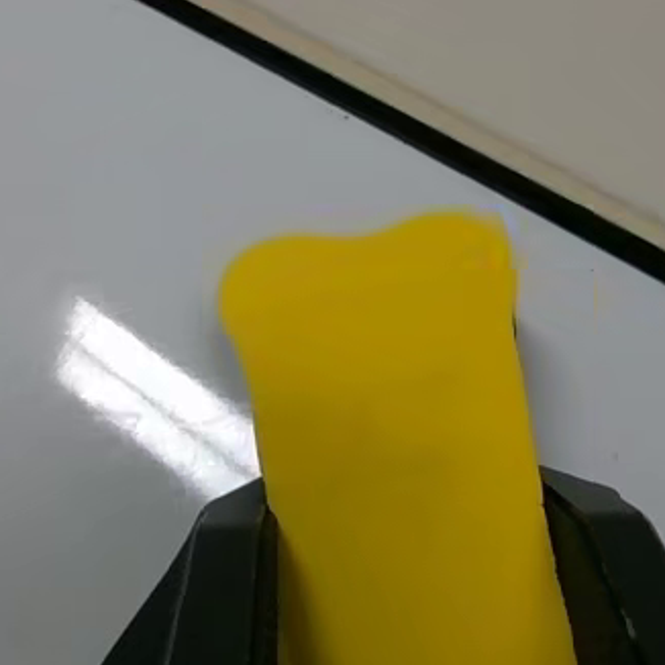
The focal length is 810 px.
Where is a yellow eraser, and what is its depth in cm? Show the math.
Location: (425, 645)
Edges: (279, 527), (539, 491)
Span in pixels = sqrt((539 - 279)^2 + (527 - 491)^2) = 262 px
Actual span ≈ 2.8 cm
Depth = focal length * actual span / span in pixels = 810 * 2.8 / 262 = 8.7 cm
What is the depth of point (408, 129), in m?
0.128
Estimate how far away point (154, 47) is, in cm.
13.5
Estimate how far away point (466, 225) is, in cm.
10.0
